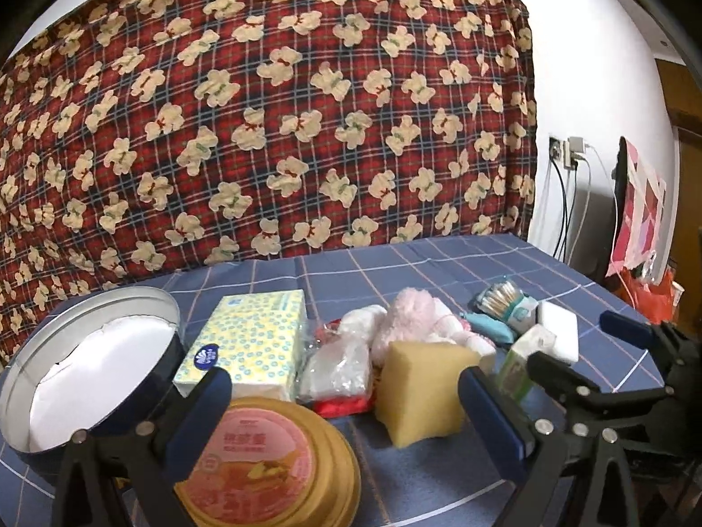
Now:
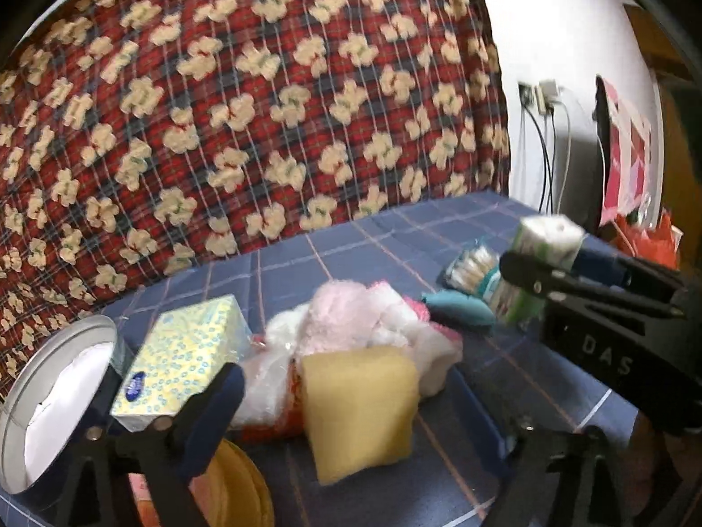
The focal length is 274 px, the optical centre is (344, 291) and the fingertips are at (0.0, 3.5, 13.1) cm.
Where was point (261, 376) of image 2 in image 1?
[348, 357]
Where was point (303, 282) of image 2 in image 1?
[349, 291]
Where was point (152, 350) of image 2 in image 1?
[222, 326]
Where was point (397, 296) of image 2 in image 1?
[448, 309]
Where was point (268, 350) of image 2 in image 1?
[347, 338]
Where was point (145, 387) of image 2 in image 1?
[220, 357]
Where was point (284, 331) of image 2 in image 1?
[359, 324]
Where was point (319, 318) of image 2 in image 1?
[405, 313]
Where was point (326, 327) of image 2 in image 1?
[409, 321]
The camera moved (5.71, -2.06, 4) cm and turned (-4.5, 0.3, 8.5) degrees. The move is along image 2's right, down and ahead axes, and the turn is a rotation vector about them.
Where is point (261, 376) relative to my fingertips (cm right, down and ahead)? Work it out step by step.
Match in image 1: (348, 357)
Lens distortion: small
With the camera's turn undone = (348, 357) rotated by (4.5, -0.3, -8.5) degrees = (355, 333)
Shift in x = 355 - 261 = 94 px
Pixels from centre = 355 - 344 = 11 px
Depth = (focal length * move right - pixels from centre * move ahead) / shift = (274 * 5.71 - 11 * 4) / 94 = (1564.54 - 44) / 94 = 1520.54 / 94 = 16.2 cm
Right of the camera ~ -5.2 cm
Down from the camera ~ 5.4 cm
From the fingertips = (right, down, depth) - fingertips = (-5.2, 5.4, 16.2) - (0.0, 3.5, 13.1) = (-5.2, 1.9, 3.1) cm
Between the fingers? no
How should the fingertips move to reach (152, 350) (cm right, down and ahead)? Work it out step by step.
Match in image 1: (222, 326)
Lens distortion: too large to triangulate
Depth by eye ~ 18.3 cm
Right of the camera ~ -15.9 cm
Down from the camera ~ 4.9 cm
From the fingertips = (right, down, depth) - fingertips = (-15.9, 4.9, 18.3) - (0.0, 3.5, 13.1) = (-15.9, 1.4, 5.2) cm
Between the fingers? no
